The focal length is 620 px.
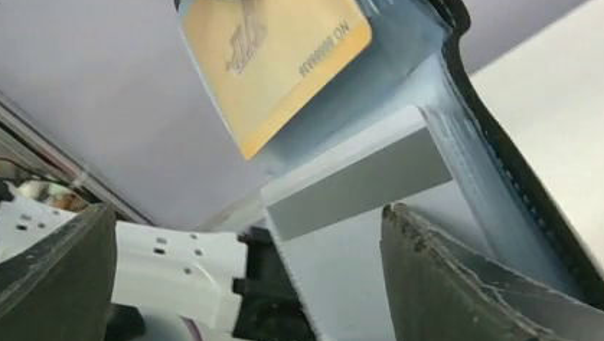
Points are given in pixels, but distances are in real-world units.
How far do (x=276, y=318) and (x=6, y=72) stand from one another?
0.47 meters

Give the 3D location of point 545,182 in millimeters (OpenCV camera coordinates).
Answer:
(208, 9, 552)

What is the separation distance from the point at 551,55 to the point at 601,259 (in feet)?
0.82

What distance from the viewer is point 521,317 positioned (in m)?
0.08

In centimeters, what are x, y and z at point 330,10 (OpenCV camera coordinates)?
(0.7, -3.8, 14.9)

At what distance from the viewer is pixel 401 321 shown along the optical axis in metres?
0.13

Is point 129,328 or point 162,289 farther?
point 129,328

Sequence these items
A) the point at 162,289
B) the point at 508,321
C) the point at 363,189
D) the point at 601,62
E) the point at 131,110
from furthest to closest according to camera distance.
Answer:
the point at 131,110
the point at 601,62
the point at 162,289
the point at 363,189
the point at 508,321

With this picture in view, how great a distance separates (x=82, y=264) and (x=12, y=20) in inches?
25.63

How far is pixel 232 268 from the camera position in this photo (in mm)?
472

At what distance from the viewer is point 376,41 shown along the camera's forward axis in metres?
0.15

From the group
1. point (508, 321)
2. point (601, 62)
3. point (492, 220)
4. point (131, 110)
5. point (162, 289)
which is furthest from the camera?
point (131, 110)

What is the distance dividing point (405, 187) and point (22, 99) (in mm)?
694

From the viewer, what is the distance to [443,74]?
0.14 meters

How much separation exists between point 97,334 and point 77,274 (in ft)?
0.08

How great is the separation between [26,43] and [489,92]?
0.52 m

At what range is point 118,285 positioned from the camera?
463 millimetres

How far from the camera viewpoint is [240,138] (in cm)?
19.6

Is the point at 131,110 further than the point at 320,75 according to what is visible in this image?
Yes

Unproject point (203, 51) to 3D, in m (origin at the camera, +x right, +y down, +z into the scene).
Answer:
(-0.032, -0.039, 0.201)

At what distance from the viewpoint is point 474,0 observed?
2.279ft

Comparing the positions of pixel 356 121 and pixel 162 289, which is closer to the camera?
pixel 356 121

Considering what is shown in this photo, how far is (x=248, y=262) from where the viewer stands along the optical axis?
1.578 feet
